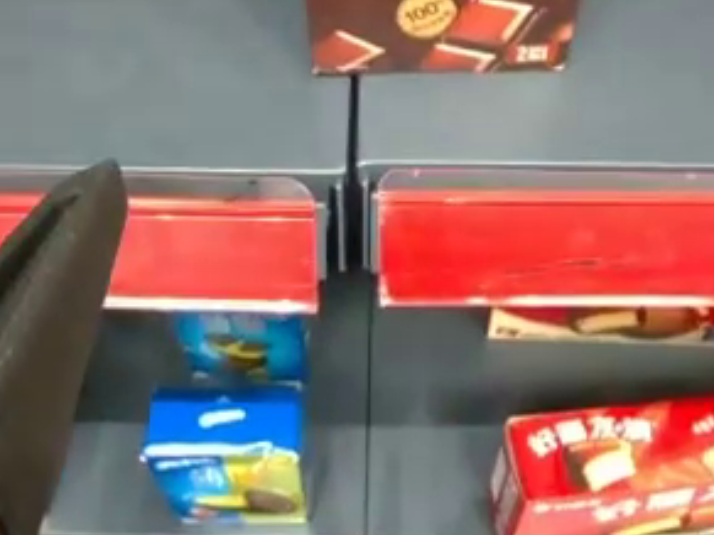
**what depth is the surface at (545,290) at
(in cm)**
I'd say 27.1 centimetres.

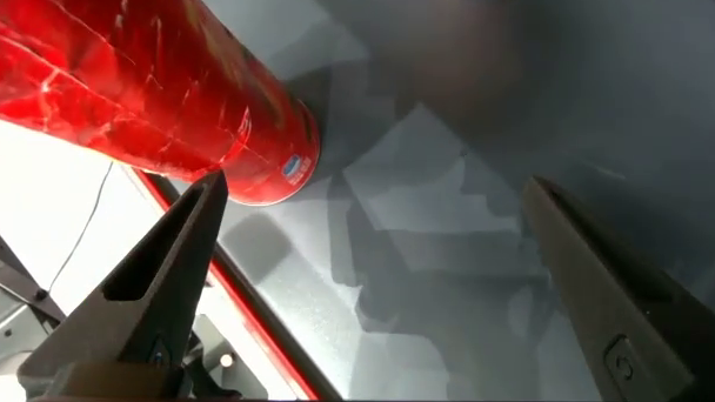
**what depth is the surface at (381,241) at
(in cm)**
I'd say 22.4 centimetres.

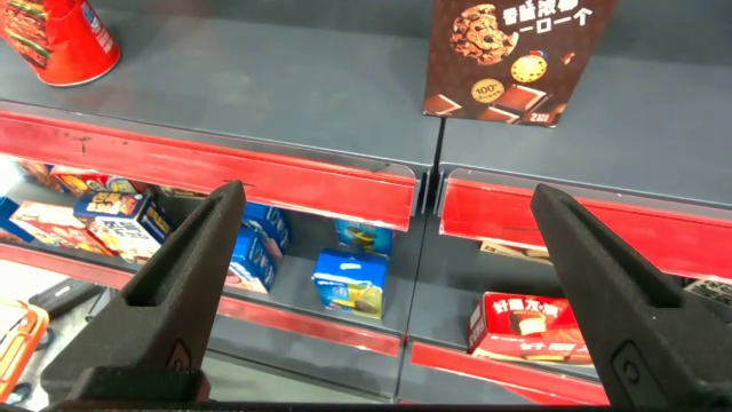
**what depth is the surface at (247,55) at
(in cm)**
I'd say 32.4 centimetres.

